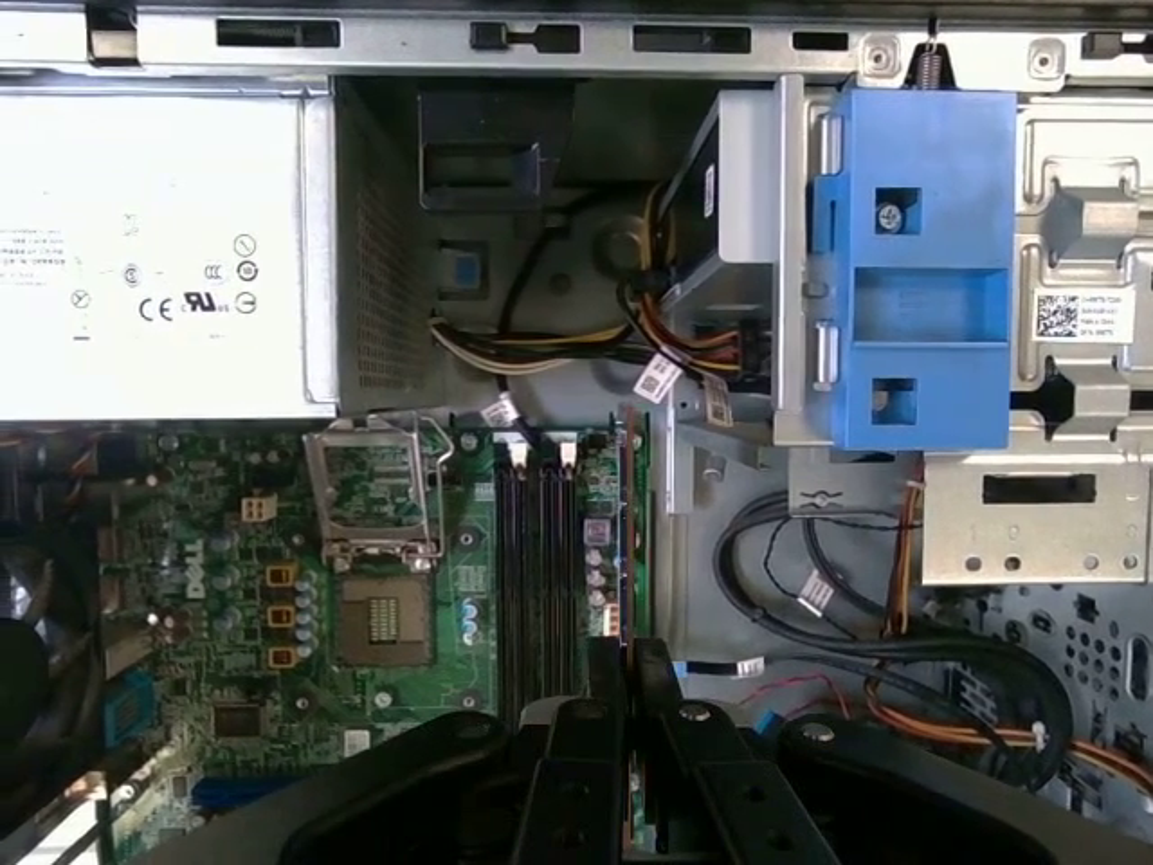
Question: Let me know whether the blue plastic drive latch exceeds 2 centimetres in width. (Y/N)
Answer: Y.

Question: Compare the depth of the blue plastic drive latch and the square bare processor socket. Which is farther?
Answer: The square bare processor socket.

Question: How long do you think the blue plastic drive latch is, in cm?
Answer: About 8 centimetres.

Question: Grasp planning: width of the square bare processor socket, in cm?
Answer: About 4 centimetres.

